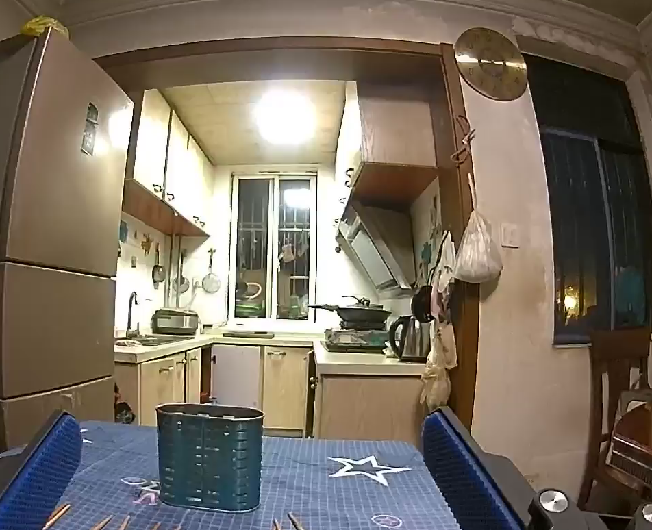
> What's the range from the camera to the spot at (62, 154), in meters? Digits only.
1.017
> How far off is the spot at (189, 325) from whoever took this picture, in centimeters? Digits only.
325.1
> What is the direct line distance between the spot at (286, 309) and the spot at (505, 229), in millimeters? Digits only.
2581
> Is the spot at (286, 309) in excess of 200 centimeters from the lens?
yes
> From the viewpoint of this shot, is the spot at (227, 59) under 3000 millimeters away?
yes
